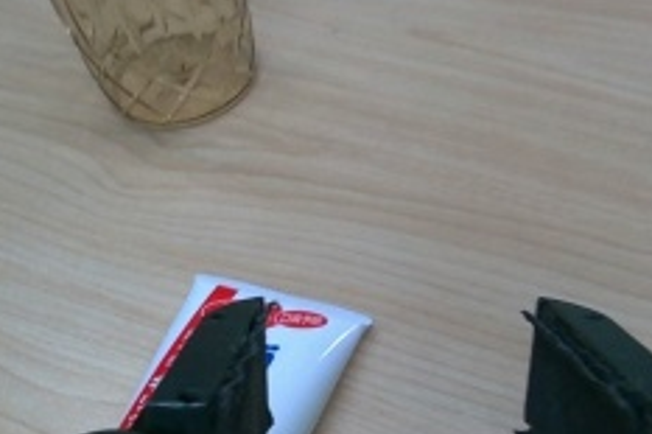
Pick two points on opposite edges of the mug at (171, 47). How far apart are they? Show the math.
Real size ≈ 6.9 cm
Edges: (79, 47), (253, 47)
Size in the image = 253 − 79 = 174 px
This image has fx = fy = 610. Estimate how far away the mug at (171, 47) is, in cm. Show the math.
Depth = focal length × real size / size in the image = 610 × 6.9 / 174 = 24.2 cm
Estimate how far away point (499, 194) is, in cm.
22.9
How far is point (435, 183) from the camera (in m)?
0.235
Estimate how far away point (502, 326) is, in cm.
19.9
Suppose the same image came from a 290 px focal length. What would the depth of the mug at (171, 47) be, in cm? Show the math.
Depth = focal length × real size / size in the image = 290 × 6.9 / 174 = 11.5 cm
